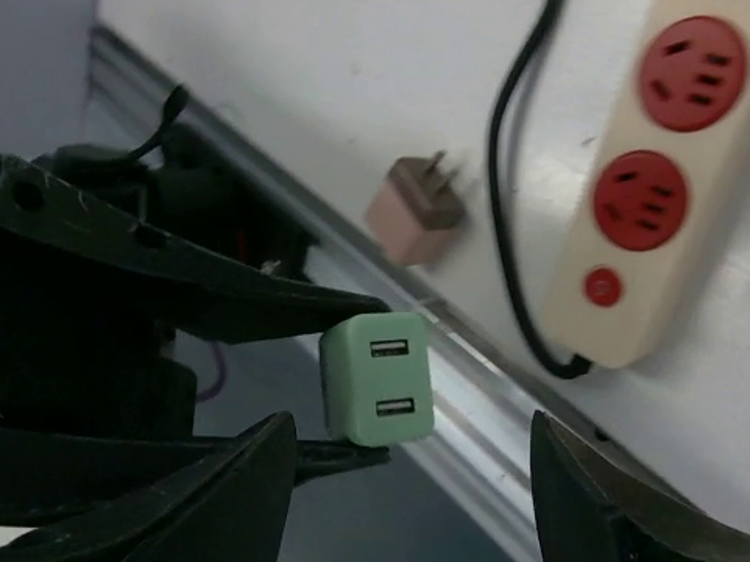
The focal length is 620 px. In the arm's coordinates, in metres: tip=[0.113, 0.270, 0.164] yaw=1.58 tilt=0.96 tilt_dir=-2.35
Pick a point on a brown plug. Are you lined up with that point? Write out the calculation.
Brown plug: at (417, 209)
Spot straight below the gripper: (688, 329)
Error right in the picture: about -0.132 m
Error up in the picture: about 0.046 m
Picture right, in the arm's axes = (cos(yaw), sin(yaw)) = (cos(1.58), sin(1.58)) = (-0.009, 1.000)
Picture up, in the arm's axes = (-sin(yaw), cos(yaw)) = (-1.000, -0.009)
Move = error right * picture right + error up * picture up = -0.132 * (-0.009, 1.000) + 0.046 * (-1.000, -0.009) = (-0.045, -0.132) m
Goal = tip + move = (0.113, 0.270) + (-0.045, -0.132) = (0.068, 0.138) m
Length of the move = sqrt((-0.045)^2 + (-0.132)^2) = 0.139 m
Lined up (within 0.02 m)? 0.139 >= 0.02, so no
